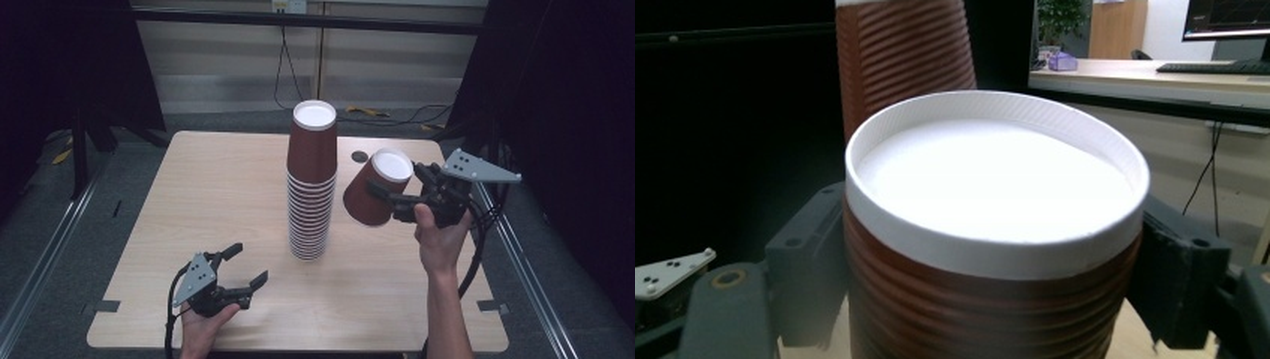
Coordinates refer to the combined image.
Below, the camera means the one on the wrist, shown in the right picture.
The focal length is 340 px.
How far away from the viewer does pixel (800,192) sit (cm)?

137.1 centimetres

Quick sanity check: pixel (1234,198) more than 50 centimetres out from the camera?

yes

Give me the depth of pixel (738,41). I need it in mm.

1096 millimetres

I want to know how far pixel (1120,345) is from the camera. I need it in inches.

15.3 inches

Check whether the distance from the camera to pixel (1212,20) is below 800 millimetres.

no

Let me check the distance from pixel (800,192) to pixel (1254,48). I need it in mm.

1953 millimetres

